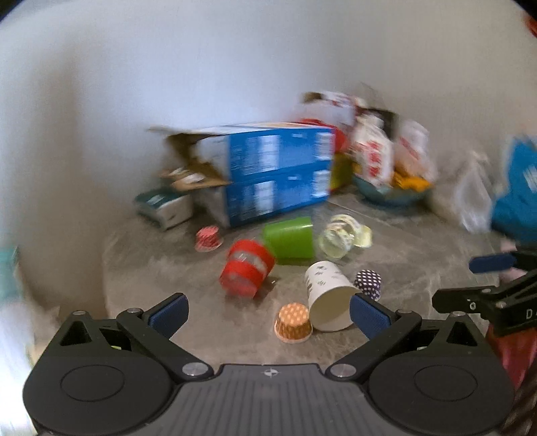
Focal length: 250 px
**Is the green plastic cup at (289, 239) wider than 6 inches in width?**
Nope.

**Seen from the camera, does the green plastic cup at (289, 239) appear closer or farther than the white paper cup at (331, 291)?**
Farther.

